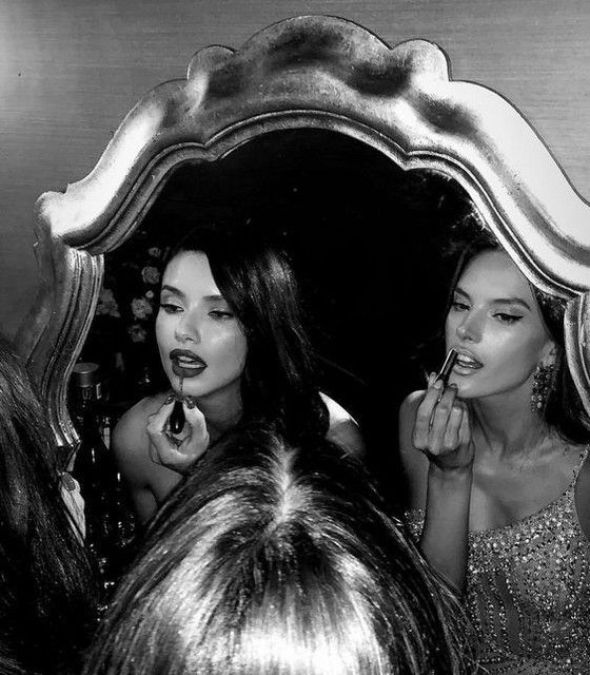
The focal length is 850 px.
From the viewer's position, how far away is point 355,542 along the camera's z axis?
632 millimetres

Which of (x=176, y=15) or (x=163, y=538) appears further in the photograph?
(x=176, y=15)

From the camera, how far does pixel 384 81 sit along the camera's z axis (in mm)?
827

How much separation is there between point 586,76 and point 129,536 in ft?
2.44

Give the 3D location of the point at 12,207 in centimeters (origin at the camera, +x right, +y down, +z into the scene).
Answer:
(-37, -17, 110)

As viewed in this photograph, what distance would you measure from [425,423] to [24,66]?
0.65m

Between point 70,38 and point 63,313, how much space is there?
33 centimetres

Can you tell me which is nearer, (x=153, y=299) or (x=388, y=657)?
(x=388, y=657)

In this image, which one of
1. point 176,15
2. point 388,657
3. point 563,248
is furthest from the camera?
point 176,15

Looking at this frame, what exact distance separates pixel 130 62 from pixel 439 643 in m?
0.71

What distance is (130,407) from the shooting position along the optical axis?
103 cm

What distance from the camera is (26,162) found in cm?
108

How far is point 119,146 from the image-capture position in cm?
98

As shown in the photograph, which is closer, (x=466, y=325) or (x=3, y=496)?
(x=466, y=325)

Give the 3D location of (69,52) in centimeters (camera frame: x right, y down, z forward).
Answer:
(-27, -34, 101)

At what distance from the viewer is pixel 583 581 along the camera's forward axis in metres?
0.86

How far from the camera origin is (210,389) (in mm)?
973

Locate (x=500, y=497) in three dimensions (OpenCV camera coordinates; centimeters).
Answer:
(21, 16, 87)

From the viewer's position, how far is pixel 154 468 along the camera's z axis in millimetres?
1040

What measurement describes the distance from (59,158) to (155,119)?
17 centimetres

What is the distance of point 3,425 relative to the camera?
1.01 meters

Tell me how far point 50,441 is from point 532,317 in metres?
0.62

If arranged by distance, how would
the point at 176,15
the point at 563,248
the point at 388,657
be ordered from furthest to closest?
the point at 176,15
the point at 563,248
the point at 388,657
